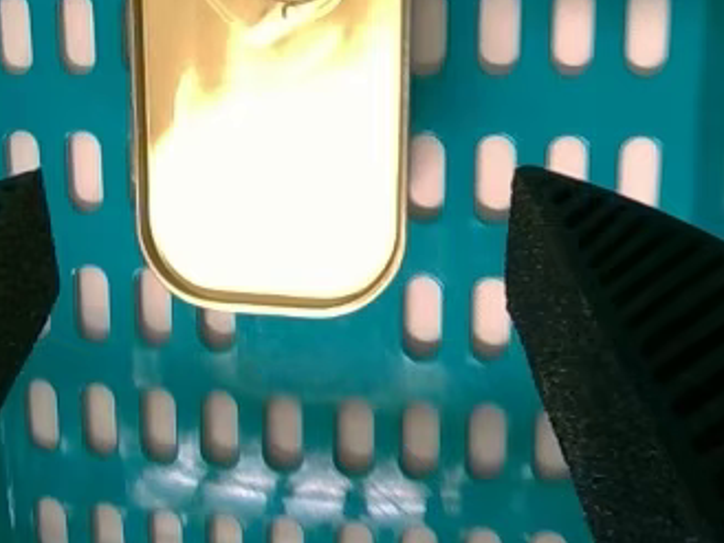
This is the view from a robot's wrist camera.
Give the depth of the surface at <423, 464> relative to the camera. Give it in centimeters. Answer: Approx. 24.9 cm.
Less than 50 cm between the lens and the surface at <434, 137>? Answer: Yes.
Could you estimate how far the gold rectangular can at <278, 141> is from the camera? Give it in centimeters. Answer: Approx. 18.0 cm.
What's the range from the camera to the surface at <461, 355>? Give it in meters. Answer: Approx. 0.239 m.
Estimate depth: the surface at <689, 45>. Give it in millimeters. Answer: Approx. 212 mm.
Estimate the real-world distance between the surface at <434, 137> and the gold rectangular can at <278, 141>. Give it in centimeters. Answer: Approx. 5.6 cm.
